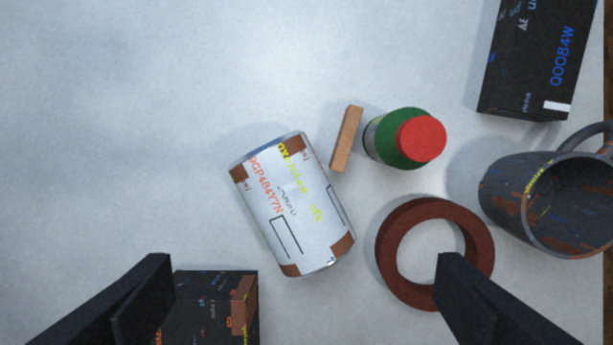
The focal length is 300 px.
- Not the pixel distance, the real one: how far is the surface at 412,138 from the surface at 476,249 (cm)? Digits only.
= 15.7
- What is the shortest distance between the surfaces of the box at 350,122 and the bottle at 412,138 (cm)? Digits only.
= 1.1
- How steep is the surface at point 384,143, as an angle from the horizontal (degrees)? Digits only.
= 61
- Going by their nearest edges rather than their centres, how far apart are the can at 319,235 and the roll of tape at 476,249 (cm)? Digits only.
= 3.0
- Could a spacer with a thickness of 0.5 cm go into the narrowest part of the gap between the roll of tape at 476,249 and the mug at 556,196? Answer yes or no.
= Yes.
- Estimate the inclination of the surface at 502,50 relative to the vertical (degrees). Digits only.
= 0
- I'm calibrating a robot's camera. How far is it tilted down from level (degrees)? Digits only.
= 84
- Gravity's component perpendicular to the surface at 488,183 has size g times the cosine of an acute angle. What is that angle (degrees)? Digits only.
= 83
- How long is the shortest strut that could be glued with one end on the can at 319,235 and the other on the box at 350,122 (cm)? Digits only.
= 0.5
